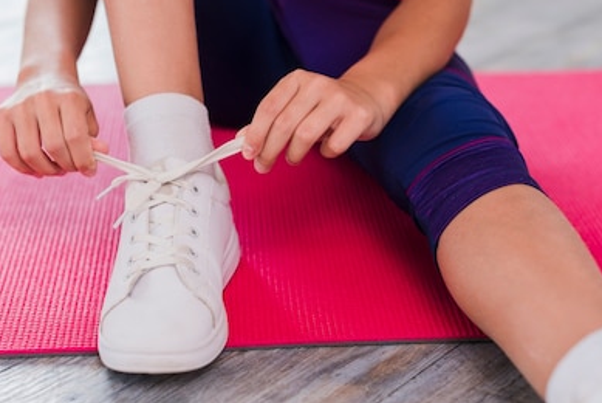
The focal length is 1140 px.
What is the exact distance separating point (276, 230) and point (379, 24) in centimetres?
27

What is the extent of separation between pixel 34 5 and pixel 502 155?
0.55 meters

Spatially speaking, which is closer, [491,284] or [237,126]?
[491,284]

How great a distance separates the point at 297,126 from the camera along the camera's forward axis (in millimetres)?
911

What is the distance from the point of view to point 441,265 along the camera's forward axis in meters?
0.93

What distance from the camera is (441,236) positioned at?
0.94 metres

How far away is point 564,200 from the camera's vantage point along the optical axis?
4.01ft

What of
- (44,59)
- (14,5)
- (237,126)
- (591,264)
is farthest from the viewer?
(14,5)

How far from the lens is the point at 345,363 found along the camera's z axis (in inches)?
37.2

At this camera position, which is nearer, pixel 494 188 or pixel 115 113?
pixel 494 188

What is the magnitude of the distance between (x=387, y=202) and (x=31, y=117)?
42 cm

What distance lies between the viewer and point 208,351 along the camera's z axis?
3.01ft

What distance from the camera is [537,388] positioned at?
79 centimetres

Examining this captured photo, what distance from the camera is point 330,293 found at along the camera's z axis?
104 cm

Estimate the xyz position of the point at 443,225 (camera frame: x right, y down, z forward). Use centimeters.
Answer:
(12, 2, 94)

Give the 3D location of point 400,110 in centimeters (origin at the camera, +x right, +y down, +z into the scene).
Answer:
(9, -9, 108)

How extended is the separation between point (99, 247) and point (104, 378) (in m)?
0.23

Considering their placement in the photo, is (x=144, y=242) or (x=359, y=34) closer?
(x=144, y=242)

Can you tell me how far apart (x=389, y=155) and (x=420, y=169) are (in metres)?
0.06

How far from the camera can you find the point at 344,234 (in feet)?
3.76

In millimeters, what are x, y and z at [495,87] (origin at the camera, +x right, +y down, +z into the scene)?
(276, -161, 1621)

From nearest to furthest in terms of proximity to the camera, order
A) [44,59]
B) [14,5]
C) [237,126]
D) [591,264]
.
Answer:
1. [591,264]
2. [44,59]
3. [237,126]
4. [14,5]

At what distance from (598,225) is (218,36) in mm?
453
